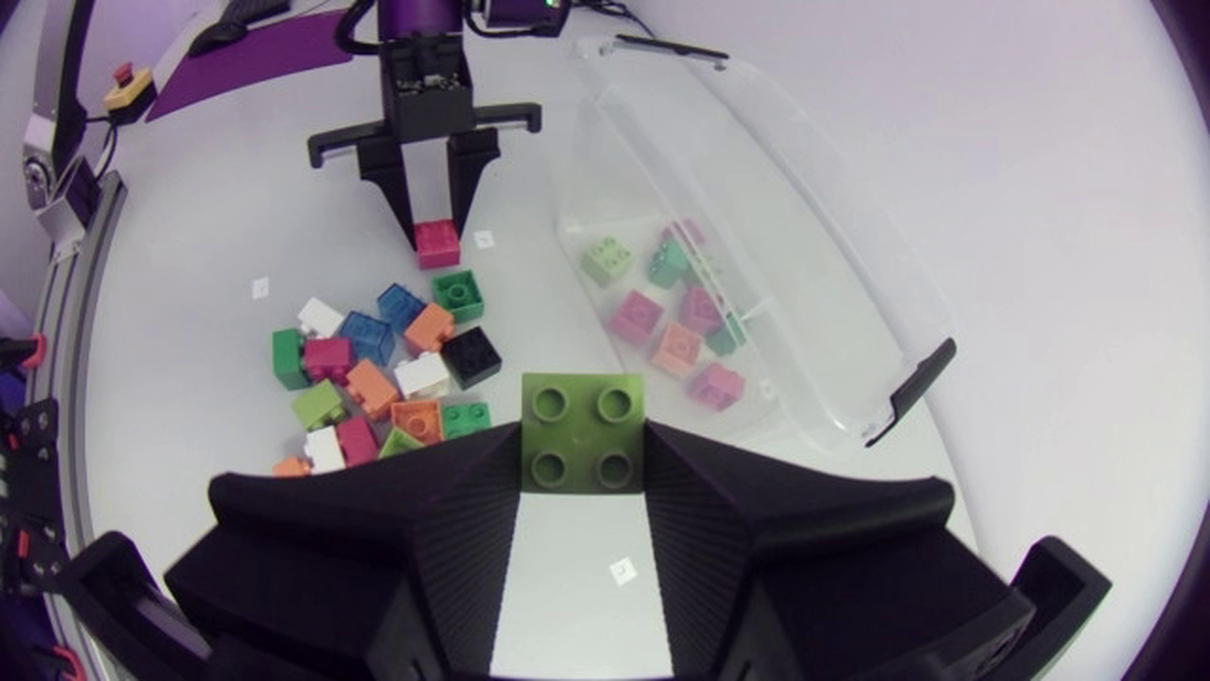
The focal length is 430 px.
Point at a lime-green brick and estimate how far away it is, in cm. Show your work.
Pixel: (581, 434)
Opposite edges: (582, 375), (582, 494)
Size in the image = 494 - 375 = 119 px
Physical size ≈ 2.9 cm
Depth = focal length × physical size / size in the image = 430 × 2.9 / 119 = 10.5 cm
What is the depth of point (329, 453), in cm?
21.2
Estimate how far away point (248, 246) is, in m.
0.286
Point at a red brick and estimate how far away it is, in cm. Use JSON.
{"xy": [439, 241], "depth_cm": 30.2}
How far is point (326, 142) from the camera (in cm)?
22.5
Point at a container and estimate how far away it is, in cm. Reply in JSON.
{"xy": [830, 246], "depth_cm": 29.2}
